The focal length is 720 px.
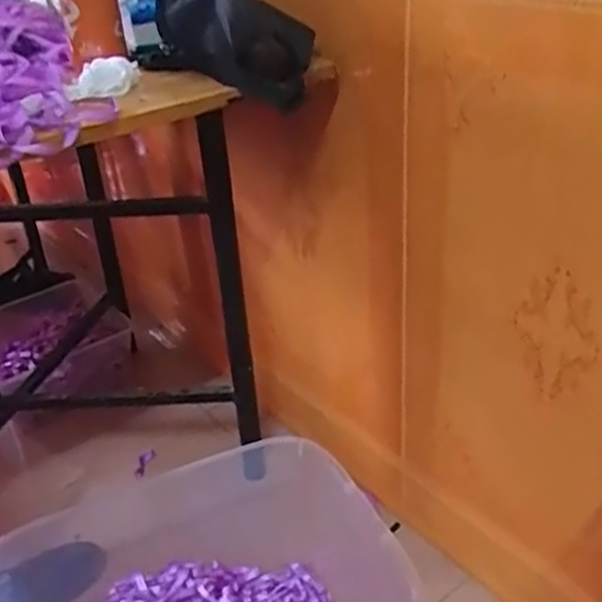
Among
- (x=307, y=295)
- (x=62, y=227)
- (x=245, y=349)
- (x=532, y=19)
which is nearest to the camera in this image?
(x=532, y=19)

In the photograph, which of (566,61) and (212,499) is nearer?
(566,61)

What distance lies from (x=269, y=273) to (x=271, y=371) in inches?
7.71

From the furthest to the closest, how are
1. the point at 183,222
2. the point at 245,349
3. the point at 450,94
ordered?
the point at 183,222, the point at 245,349, the point at 450,94

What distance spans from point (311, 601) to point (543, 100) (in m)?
0.72

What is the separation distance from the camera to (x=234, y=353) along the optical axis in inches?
44.48

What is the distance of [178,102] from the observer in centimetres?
74.4

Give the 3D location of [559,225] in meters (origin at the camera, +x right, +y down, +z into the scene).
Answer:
(0.259, -0.075, 0.720)

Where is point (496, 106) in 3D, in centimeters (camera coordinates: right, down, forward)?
(19.6, -19.5, 72.0)

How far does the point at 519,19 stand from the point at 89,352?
1.03 m

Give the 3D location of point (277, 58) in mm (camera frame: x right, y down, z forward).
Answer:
(-29, -300, 887)

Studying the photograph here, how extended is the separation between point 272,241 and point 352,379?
0.30m

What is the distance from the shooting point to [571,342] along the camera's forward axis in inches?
30.00

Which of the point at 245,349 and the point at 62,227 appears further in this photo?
the point at 62,227

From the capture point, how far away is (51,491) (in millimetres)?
1245

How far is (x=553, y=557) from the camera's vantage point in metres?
0.97

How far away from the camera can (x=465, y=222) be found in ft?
2.78

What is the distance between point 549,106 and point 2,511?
3.422 feet

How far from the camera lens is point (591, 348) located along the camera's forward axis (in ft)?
2.47

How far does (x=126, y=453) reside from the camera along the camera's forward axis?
1.32m

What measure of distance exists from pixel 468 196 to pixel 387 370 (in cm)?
54.7

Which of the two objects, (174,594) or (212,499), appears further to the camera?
(212,499)

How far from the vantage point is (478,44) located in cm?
68.6
